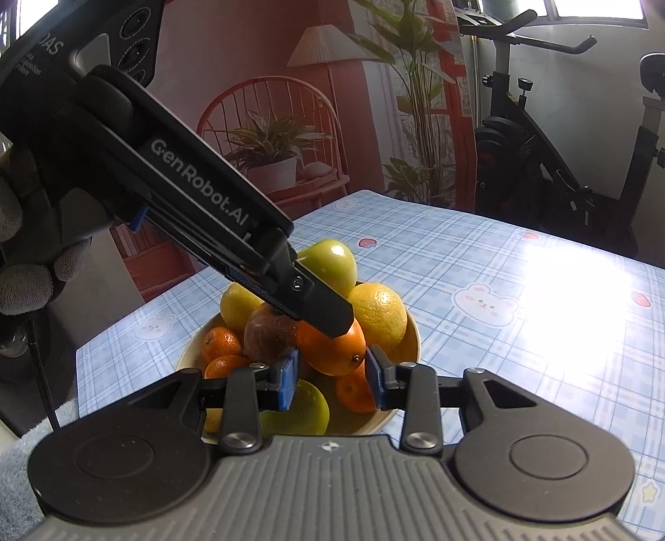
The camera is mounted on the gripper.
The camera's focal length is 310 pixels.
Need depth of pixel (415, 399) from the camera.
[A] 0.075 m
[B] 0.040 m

A

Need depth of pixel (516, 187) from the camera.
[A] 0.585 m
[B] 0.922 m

B

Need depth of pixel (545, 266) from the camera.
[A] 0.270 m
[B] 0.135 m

A

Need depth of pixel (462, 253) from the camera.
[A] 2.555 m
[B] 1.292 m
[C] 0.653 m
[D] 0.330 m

D

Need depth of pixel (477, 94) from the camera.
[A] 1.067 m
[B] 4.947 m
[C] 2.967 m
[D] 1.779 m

A

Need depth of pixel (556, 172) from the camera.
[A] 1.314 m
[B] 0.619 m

B

